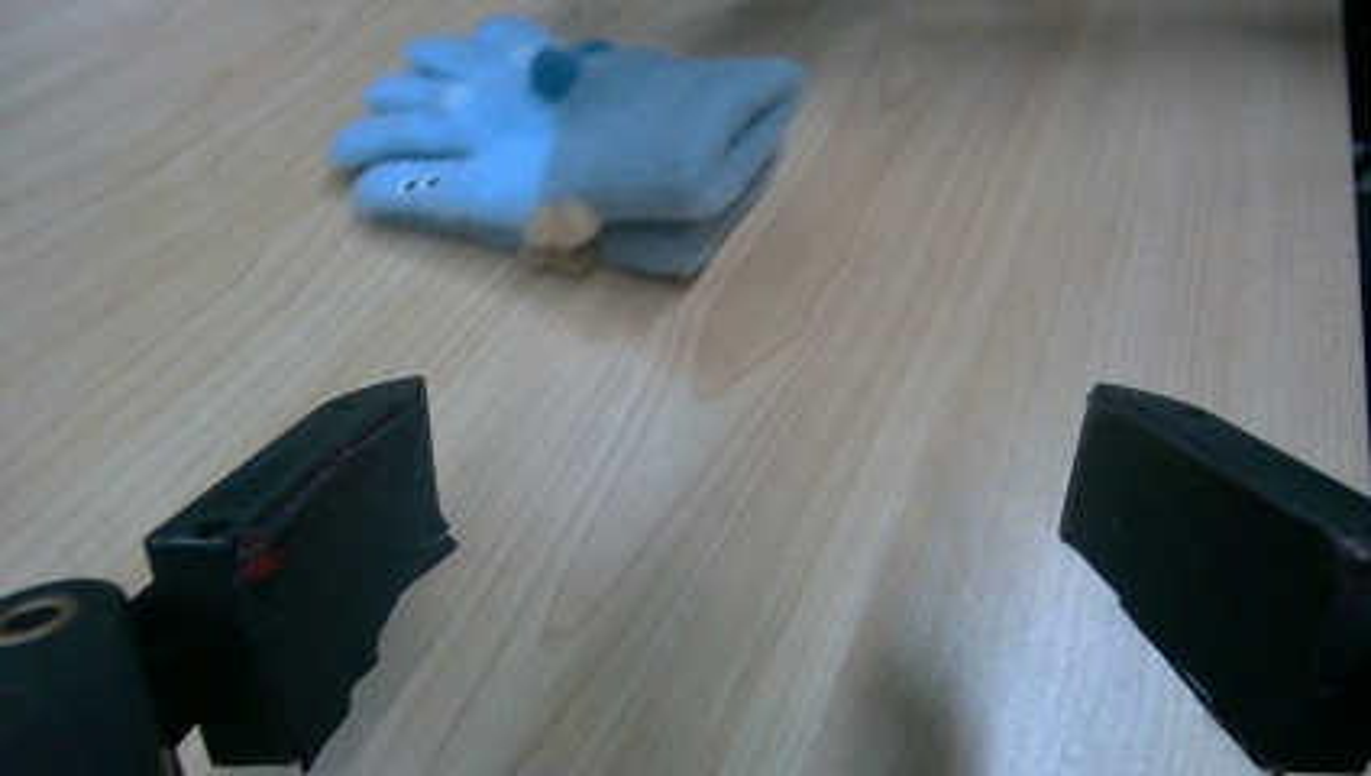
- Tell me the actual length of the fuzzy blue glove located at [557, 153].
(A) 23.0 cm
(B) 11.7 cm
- B
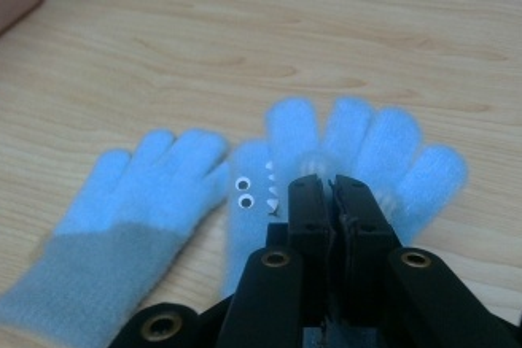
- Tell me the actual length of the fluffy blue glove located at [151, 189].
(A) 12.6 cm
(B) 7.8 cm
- A
